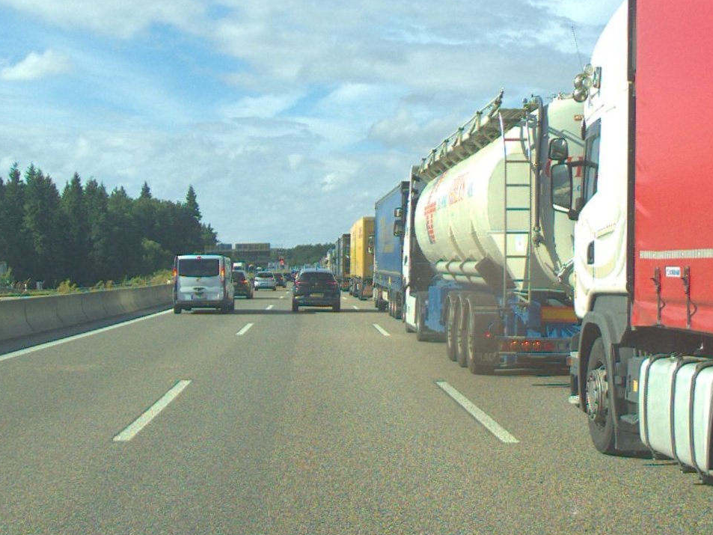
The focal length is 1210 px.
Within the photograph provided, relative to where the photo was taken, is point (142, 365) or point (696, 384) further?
point (142, 365)

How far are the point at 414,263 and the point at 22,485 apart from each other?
21359 mm

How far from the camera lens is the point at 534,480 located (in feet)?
29.0

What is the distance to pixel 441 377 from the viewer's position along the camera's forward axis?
690 inches

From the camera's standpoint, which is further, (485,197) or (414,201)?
(414,201)

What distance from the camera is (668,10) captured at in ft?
27.7

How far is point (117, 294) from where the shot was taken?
42.0 metres

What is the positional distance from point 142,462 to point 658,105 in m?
4.75

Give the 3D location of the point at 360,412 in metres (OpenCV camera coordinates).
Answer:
(0.04, 1.50, 13.14)

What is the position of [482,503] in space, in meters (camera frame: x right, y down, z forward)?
(0.84, 1.50, 8.03)

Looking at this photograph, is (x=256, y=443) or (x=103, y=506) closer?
(x=103, y=506)

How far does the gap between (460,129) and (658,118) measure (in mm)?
11679

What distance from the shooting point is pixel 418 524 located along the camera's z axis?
7319 millimetres

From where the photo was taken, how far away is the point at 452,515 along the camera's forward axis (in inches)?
300

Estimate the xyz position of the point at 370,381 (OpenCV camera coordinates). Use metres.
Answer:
(0.19, 1.52, 16.88)

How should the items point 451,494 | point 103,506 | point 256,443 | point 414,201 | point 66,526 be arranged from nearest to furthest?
point 66,526 < point 103,506 < point 451,494 < point 256,443 < point 414,201

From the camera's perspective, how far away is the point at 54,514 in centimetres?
761

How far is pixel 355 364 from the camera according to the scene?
19.8m

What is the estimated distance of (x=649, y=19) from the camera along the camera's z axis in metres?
8.80

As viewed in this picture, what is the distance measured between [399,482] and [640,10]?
3836mm

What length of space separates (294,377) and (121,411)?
15.5ft

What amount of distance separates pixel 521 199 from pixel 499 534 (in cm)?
965

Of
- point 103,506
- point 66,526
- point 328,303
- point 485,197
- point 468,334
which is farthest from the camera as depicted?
point 328,303
